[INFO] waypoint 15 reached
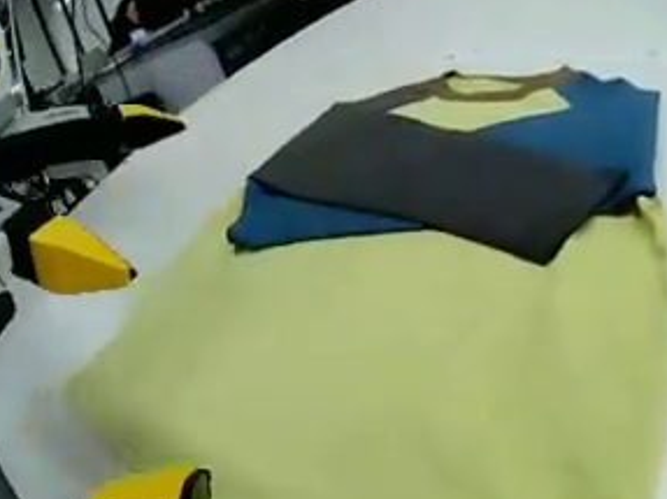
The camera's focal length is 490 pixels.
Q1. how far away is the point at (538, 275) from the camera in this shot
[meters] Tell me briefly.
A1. The depth of the point at (538, 275) is 0.236 metres.

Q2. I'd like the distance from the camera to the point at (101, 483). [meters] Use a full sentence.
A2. The camera's distance to the point at (101, 483) comes out to 0.254 metres.

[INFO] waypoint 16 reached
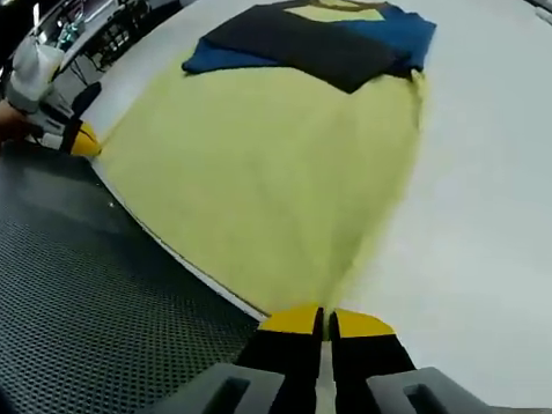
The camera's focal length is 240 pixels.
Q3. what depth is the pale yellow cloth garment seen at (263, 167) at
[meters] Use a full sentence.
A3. Looking through the camera, the pale yellow cloth garment seen at (263, 167) is about 0.185 metres away.

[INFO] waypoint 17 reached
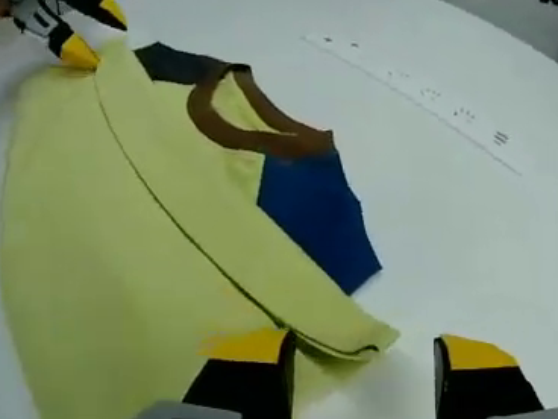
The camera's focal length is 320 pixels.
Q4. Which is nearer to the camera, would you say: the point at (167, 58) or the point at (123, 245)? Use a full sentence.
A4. Of the point at (167, 58) and the point at (123, 245), the lower depth value goes to the point at (123, 245).

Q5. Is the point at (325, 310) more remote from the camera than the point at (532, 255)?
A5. no

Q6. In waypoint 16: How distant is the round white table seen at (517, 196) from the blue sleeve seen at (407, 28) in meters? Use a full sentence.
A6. Measured point to point, the blue sleeve seen at (407, 28) and the round white table seen at (517, 196) are 0.252 metres apart.

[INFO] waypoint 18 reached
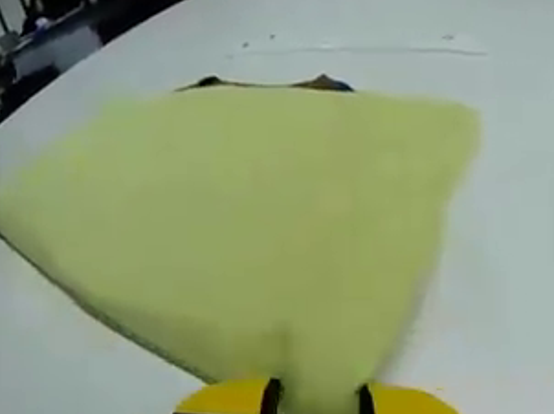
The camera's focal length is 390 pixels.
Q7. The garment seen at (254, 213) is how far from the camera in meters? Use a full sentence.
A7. The z-distance from the camera to the garment seen at (254, 213) is 0.190 metres.

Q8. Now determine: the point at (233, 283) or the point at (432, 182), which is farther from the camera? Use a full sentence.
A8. From the camera's viewpoint, the farther of the point at (233, 283) and the point at (432, 182) is the point at (432, 182).

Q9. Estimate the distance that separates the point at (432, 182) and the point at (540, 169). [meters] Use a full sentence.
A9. Measured point to point, the point at (432, 182) and the point at (540, 169) are 0.065 metres apart.

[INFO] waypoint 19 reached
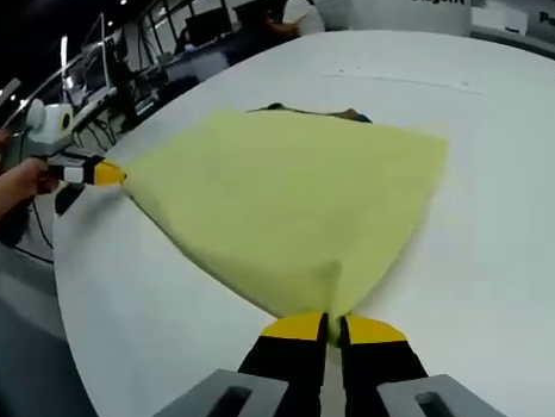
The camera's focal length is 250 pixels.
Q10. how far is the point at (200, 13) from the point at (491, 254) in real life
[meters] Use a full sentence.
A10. Between the point at (491, 254) and the point at (200, 13), the distance is 3.147 metres.

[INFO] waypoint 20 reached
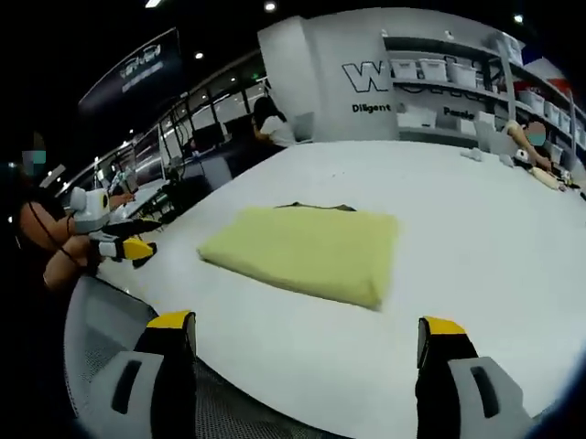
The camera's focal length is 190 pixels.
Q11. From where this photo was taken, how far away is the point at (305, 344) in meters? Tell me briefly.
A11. The point at (305, 344) is at a depth of 0.198 metres.

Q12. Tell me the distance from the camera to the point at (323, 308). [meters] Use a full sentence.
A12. The estimated depth of the point at (323, 308) from the camera is 0.235 metres.

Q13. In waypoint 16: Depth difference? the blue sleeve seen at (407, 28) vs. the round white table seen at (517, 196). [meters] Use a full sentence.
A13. How much farther the blue sleeve seen at (407, 28) is than the round white table seen at (517, 196) from the camera: 0.102 metres.

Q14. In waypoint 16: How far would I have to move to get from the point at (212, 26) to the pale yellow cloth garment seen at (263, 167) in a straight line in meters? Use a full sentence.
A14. In the real scene, the point at (212, 26) and the pale yellow cloth garment seen at (263, 167) are separated by 0.373 metres, point to point.

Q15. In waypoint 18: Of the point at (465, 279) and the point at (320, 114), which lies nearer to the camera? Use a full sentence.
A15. Between the point at (465, 279) and the point at (320, 114), the one more in the foreground is the point at (465, 279).

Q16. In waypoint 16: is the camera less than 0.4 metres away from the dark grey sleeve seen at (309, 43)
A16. yes

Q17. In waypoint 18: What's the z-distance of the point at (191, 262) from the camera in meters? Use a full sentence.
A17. The point at (191, 262) has a depth from the camera of 0.175 metres.

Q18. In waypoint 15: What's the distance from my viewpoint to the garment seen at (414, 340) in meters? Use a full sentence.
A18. The image puts the garment seen at (414, 340) at a depth of 0.240 metres.

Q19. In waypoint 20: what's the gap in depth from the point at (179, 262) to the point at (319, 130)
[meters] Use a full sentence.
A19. The depth gap between the point at (179, 262) and the farther point at (319, 130) is 1.950 metres.

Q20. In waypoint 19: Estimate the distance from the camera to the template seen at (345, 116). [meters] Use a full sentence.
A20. Seen from the camera, the template seen at (345, 116) lies at a depth of 0.275 metres.

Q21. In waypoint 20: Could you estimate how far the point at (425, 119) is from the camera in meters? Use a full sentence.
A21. The z-distance from the camera to the point at (425, 119) is 1.630 metres.

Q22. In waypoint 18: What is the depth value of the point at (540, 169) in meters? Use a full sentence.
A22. The camera sees the point at (540, 169) at a depth of 0.175 metres.

